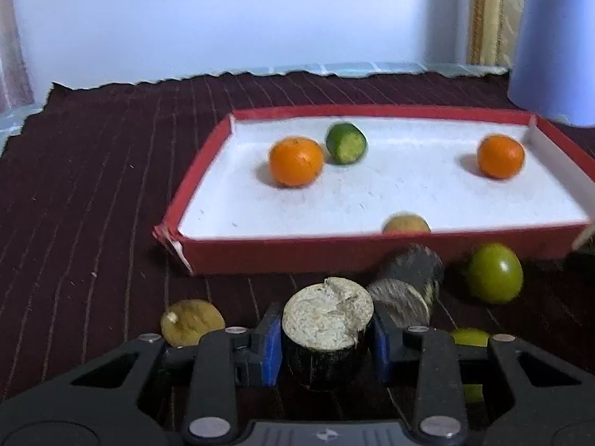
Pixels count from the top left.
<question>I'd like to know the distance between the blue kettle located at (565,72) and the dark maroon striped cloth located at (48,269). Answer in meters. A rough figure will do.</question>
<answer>About 0.58 m apart.</answer>
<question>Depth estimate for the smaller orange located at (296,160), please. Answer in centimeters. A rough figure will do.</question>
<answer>About 29 cm.</answer>
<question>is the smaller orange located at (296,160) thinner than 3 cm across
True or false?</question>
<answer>False.</answer>
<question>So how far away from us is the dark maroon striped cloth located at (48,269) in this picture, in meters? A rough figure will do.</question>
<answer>Estimated at 0.22 m.</answer>
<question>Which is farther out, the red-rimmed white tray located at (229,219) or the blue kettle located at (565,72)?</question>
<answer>Looks like the blue kettle.</answer>
